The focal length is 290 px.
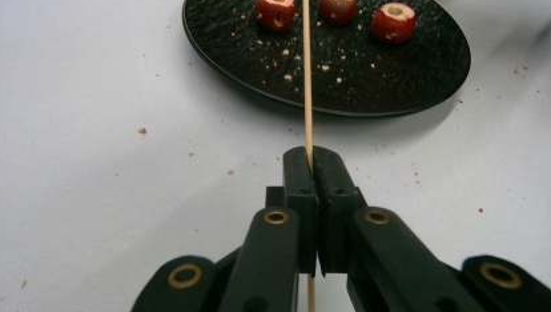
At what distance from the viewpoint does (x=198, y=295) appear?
52 millimetres

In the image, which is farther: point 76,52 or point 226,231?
point 76,52

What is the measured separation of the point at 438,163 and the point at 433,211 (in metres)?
0.034

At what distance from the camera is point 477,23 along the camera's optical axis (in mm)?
276

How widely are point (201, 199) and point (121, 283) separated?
47 millimetres

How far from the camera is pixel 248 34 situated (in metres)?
0.206

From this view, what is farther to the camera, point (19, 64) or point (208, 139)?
point (19, 64)

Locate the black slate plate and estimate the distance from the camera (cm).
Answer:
[410, 88], 18.1 cm

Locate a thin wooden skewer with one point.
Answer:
[308,75]

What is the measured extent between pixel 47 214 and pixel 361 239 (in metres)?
0.139

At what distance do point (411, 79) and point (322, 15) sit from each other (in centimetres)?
9.0

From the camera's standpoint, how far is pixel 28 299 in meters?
0.111

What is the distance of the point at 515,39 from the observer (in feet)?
0.869

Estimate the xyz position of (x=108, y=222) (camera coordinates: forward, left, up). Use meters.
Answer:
(0.131, 0.075, -0.030)

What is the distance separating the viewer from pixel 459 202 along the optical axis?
6.08 inches

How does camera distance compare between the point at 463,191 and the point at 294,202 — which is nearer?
the point at 294,202

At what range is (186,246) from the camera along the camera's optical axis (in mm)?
128

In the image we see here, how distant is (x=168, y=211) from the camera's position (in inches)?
5.37

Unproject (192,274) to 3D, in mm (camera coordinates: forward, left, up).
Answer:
(58, 17, -24)
